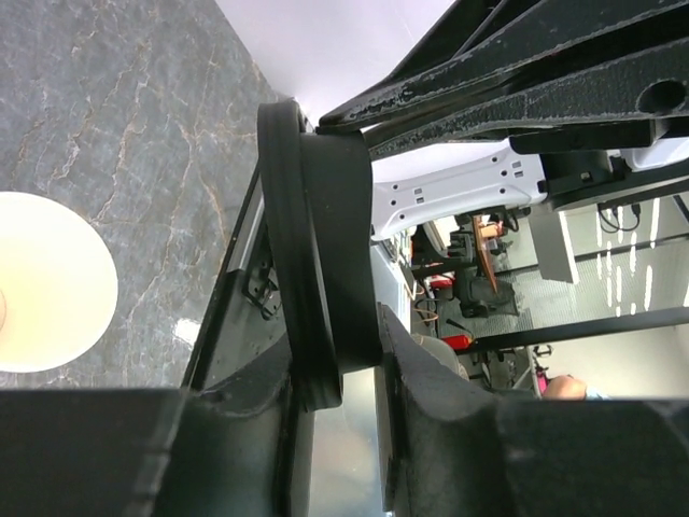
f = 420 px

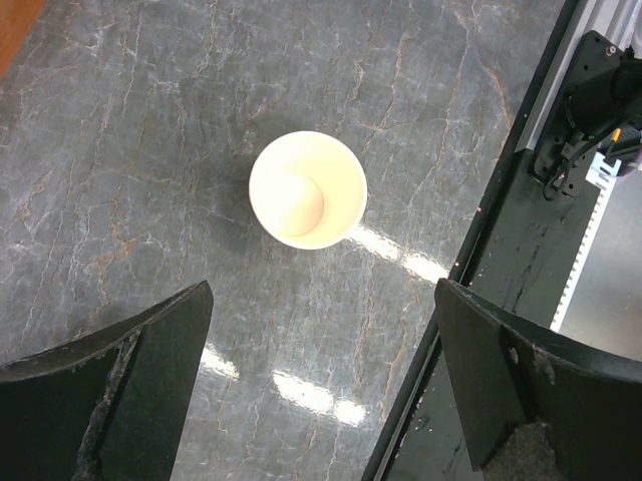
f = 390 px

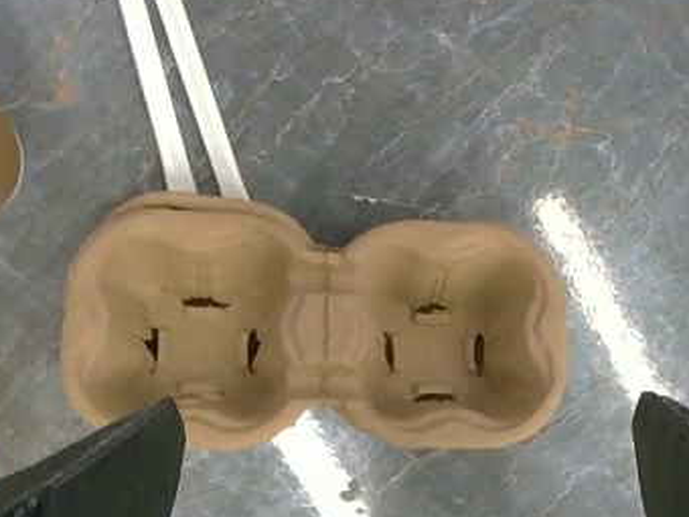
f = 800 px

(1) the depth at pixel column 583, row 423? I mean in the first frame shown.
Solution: 0.032 m or so.
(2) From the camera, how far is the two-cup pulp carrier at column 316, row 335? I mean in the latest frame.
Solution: Depth: 0.342 m.
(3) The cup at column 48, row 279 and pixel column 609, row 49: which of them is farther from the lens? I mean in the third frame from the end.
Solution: I'd go with the cup at column 48, row 279.
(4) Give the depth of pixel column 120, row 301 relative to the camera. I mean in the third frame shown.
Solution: The depth is 0.359 m.
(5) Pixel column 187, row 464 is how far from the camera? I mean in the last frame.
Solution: About 0.421 m from the camera.
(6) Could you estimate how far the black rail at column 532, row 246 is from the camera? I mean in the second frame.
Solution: Depth: 0.442 m.
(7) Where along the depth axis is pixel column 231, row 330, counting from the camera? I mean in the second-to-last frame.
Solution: It's roughly 0.363 m from the lens.
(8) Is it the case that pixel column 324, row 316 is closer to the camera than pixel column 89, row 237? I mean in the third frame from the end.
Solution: Yes.
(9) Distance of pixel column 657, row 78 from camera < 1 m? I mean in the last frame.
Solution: Yes.
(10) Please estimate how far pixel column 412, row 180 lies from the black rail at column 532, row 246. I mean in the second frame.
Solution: Roughly 0.161 m in a straight line.
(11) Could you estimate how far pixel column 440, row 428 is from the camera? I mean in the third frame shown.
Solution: Approximately 0.330 m.
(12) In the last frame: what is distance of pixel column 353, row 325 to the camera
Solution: Somewhere near 0.346 m.
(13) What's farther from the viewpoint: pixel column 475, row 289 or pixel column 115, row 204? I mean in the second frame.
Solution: Pixel column 475, row 289.
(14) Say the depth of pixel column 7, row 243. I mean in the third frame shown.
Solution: About 0.413 m.
